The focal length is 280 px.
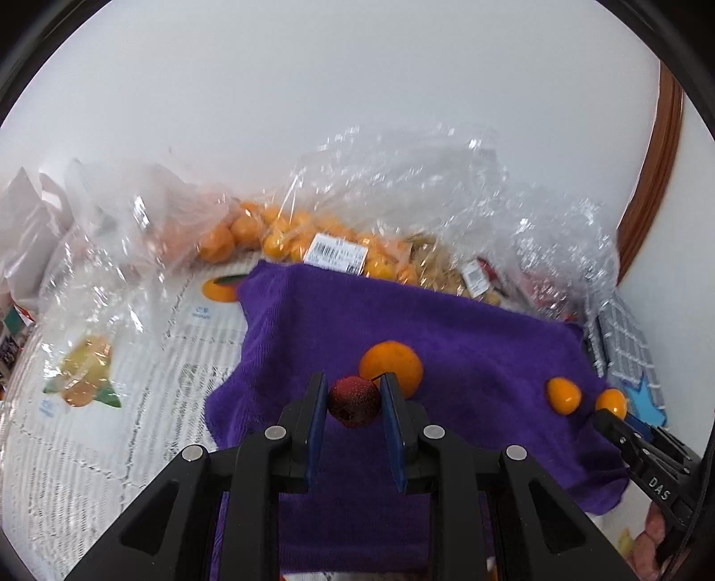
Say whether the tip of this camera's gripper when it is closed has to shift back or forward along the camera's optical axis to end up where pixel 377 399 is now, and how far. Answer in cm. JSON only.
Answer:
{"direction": "back", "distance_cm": 1.9}

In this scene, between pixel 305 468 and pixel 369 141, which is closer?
pixel 305 468

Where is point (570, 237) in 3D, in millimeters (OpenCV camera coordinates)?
(271, -90, 255)

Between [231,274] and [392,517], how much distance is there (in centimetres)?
24.8

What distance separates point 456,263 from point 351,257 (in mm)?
117

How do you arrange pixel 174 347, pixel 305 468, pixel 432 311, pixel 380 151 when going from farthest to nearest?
pixel 380 151
pixel 432 311
pixel 174 347
pixel 305 468

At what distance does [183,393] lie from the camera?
0.516 feet

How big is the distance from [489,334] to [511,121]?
309 mm

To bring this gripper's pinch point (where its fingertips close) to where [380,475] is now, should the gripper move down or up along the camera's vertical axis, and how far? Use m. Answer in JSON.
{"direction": "down", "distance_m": 0.067}

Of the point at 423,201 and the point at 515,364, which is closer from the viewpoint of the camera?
the point at 515,364

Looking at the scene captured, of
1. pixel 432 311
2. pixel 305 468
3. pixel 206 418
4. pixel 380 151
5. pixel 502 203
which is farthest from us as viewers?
pixel 502 203

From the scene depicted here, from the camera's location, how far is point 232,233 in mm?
268

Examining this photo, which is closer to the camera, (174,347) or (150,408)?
(150,408)

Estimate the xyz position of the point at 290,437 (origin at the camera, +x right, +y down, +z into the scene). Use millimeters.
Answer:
(-19, 39, 76)

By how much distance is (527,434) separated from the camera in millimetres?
184

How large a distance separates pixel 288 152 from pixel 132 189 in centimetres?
19.0

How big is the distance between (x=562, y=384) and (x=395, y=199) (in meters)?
0.270

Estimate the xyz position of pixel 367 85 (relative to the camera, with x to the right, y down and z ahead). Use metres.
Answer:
(0.017, -0.267, 0.246)

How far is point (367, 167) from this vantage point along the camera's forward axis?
0.278 metres

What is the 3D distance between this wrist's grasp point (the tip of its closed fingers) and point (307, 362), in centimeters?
7.1

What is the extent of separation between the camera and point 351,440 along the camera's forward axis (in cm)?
16.1

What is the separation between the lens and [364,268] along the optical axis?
26.9 centimetres

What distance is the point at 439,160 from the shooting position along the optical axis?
0.287 metres

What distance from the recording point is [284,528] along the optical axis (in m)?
0.107

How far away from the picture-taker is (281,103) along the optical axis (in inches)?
9.83

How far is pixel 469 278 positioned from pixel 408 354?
15.3 centimetres

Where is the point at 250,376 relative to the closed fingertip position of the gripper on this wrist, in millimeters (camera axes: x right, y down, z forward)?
(-57, 2, 12)
